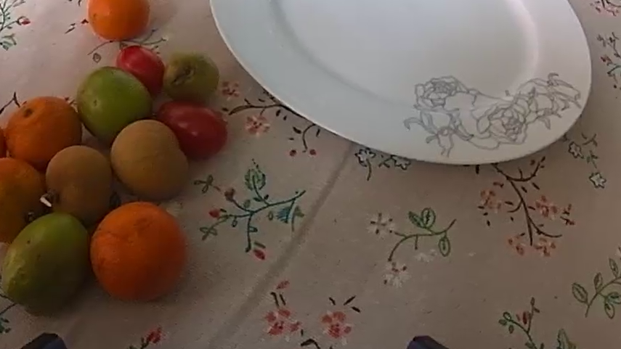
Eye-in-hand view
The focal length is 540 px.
(1) Which is nearest the camera out of the green fruit at column 46, row 261 and the red cherry tomato at column 200, row 130?
Solution: The green fruit.
(2) How long is the red cherry tomato at column 200, row 130 from one end to the other? (in millimeters) Roughly is fine.
Solution: Approx. 26 millimetres.
(3) width of the red cherry tomato at column 200, row 130? (in millimeters) Roughly is fine.
Solution: Approx. 18 millimetres.
(4) Judging by the image, how wide do you think the orange at column 139, row 244 is? (in millimeters) Roughly is fine.
Solution: Approx. 32 millimetres.
